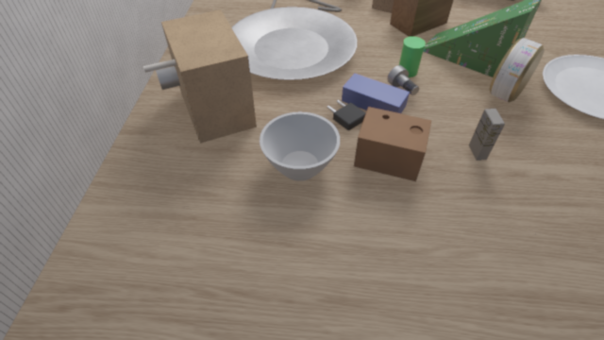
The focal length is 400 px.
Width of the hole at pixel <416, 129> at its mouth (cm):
1.6
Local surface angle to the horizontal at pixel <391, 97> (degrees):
1
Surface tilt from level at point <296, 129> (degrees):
65
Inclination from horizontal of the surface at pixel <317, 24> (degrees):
19
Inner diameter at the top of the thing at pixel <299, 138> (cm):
8.7
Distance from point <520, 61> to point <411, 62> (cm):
14.7
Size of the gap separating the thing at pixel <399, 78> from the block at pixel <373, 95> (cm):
1.4
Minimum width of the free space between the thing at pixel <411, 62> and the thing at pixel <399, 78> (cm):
0.9
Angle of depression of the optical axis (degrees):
49
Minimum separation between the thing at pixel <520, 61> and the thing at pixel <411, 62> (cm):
10.7
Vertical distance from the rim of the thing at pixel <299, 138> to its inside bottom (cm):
4.5
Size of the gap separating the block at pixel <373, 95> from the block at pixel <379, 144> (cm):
4.2
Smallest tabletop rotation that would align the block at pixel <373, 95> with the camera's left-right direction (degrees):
31
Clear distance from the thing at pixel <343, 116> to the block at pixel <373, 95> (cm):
0.9
